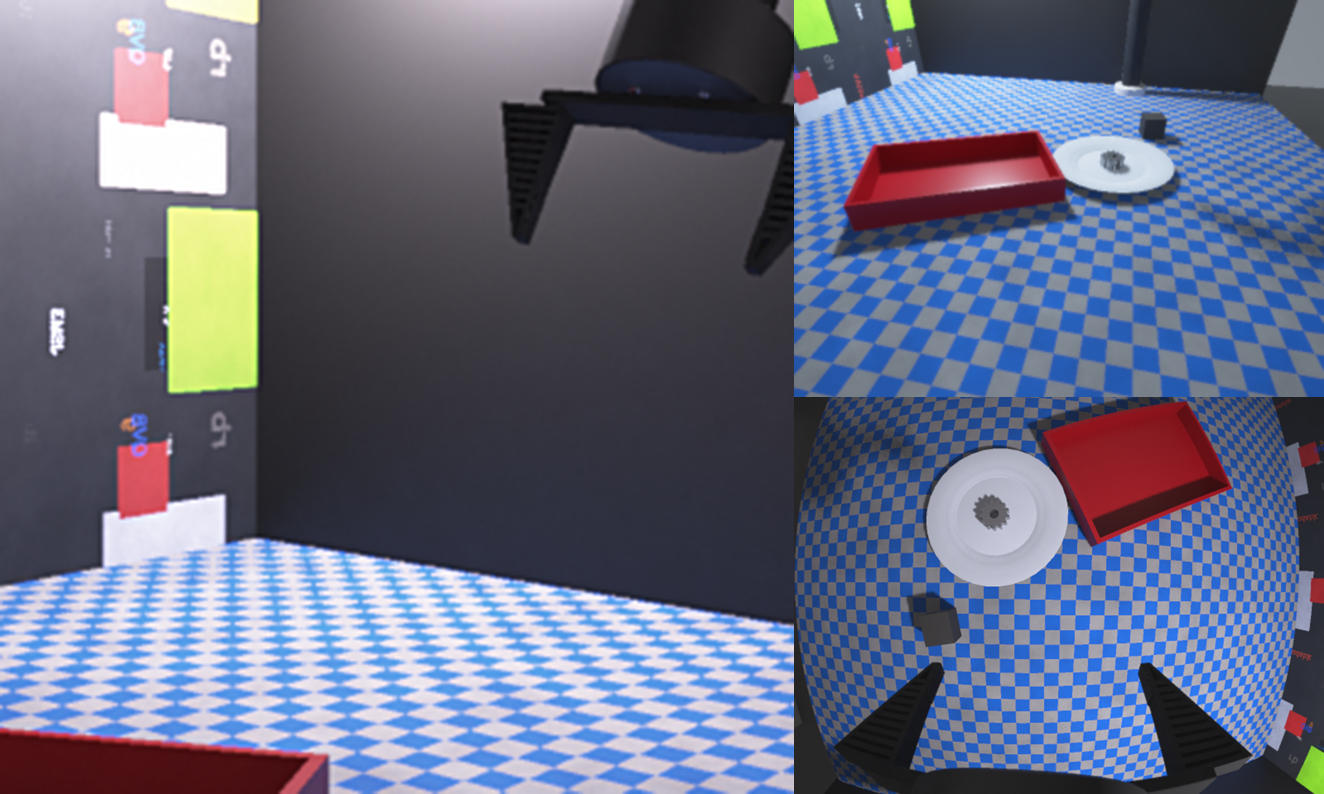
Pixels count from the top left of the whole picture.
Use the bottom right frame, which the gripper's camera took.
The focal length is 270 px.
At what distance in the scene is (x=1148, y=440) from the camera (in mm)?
384

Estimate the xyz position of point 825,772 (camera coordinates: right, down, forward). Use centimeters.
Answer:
(-178.4, 134.8, 113.7)

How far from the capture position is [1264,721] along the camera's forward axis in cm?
47.6

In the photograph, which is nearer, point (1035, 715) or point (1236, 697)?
point (1035, 715)

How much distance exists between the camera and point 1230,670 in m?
0.44

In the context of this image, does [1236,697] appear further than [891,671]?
Yes

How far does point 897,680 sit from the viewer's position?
14.35 inches

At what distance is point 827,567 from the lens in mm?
334

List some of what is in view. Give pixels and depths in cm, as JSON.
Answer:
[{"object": "tray", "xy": [1133, 466], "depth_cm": 38.4}, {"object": "block", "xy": [940, 627], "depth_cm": 32.7}, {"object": "plate", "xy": [1022, 531], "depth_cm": 37.0}, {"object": "gear", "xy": [992, 509], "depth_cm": 34.6}]

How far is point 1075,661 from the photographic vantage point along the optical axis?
0.40 metres

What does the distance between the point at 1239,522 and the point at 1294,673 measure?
0.40m

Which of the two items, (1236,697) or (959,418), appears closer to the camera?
(959,418)

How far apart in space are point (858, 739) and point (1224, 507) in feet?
1.86

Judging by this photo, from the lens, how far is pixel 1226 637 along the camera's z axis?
1.422ft

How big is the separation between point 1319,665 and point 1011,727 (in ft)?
2.18

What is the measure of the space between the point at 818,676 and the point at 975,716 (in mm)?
327

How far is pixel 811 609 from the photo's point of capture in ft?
1.09

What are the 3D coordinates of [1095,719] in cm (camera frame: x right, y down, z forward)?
(6.0, 20.7, 41.0)
